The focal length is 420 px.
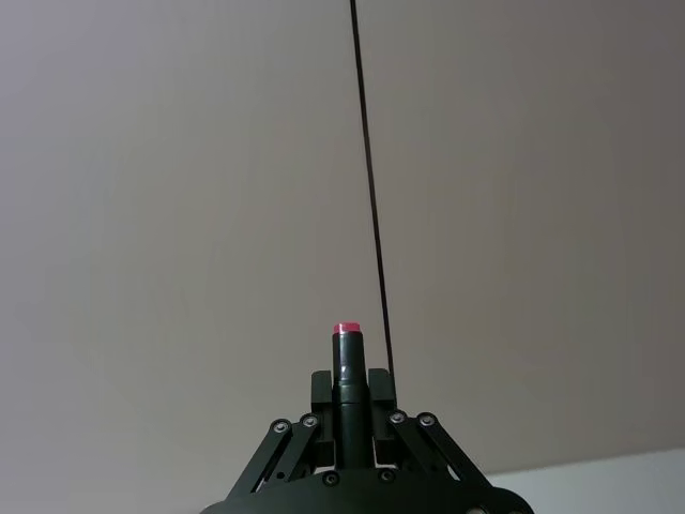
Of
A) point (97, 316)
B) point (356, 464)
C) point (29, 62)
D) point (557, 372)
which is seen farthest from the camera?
point (557, 372)

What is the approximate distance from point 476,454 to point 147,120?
413 millimetres

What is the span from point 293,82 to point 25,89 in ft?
0.627

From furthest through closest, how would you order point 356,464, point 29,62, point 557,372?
point 557,372 → point 29,62 → point 356,464

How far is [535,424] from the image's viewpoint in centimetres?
39.9

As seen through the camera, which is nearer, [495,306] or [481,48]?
[481,48]

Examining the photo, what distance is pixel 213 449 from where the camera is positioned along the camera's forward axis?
0.392 metres

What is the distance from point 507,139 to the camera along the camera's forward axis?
31.9 centimetres

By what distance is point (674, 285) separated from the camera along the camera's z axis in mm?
361

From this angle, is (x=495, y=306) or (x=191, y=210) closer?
(x=191, y=210)

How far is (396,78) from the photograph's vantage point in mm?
303

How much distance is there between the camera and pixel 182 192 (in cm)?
32.3

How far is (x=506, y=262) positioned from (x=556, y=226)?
1.90 inches

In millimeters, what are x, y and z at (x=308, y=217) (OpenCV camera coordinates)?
(-24, -31, 332)

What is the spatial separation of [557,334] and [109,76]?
1.356ft

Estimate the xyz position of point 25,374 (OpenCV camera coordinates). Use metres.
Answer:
(-0.273, 0.102, 0.363)

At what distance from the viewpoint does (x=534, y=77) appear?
0.305 m

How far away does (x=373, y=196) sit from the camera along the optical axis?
32.9 centimetres

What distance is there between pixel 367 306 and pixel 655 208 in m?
0.248

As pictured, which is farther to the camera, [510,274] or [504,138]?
[510,274]

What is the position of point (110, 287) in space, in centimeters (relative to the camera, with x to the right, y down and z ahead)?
(-18.7, 2.5, 34.3)

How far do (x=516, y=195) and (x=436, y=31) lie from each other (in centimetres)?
13.7

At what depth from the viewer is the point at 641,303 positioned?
0.365 m
